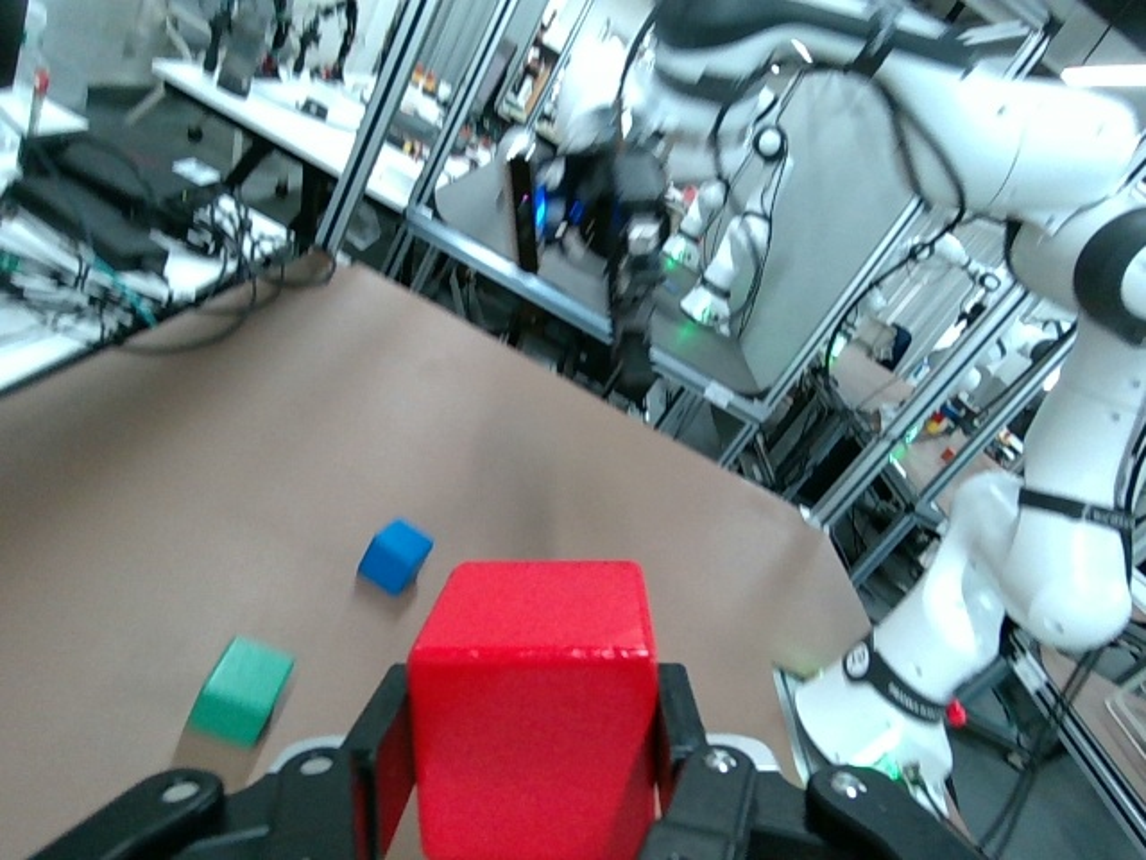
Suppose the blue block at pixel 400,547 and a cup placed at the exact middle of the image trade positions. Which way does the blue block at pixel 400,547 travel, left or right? right
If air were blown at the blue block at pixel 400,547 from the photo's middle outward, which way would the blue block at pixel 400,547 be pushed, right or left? left
